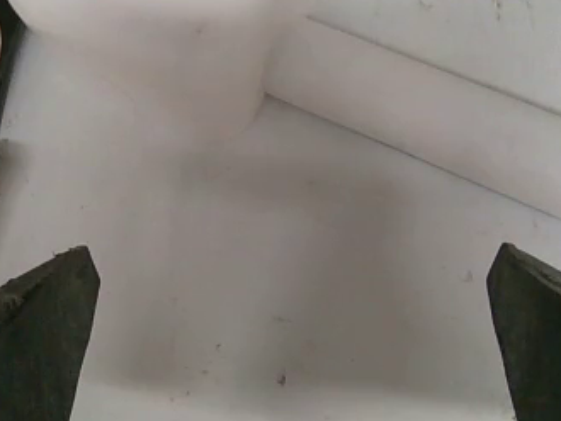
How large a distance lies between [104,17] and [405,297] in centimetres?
10.7

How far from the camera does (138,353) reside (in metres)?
0.18

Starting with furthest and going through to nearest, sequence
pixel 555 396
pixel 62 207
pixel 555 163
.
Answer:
pixel 62 207 > pixel 555 163 > pixel 555 396

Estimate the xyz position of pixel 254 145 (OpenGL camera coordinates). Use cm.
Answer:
(-0.8, 1.9, -19.6)

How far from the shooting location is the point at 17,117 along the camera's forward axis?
20.7 cm

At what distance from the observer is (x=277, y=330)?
0.18 m

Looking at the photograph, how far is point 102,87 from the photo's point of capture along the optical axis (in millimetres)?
205

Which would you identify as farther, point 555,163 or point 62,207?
point 62,207

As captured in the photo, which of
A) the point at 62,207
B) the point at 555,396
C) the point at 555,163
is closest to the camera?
the point at 555,396

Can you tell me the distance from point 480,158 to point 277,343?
7.3 cm

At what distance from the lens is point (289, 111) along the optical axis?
0.647 feet

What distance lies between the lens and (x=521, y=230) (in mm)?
181

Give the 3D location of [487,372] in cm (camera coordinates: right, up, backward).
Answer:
(5.2, -4.1, -17.2)

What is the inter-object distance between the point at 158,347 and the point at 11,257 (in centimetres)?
5.3

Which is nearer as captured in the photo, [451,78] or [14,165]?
[451,78]

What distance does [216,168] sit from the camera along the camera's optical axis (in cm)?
19.5

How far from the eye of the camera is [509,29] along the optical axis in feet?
0.64

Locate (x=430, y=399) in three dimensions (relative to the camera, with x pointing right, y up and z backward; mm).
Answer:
(38, -48, -172)

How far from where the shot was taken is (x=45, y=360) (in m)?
0.12

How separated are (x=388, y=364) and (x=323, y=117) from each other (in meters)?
0.07

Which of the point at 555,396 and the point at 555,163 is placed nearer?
the point at 555,396
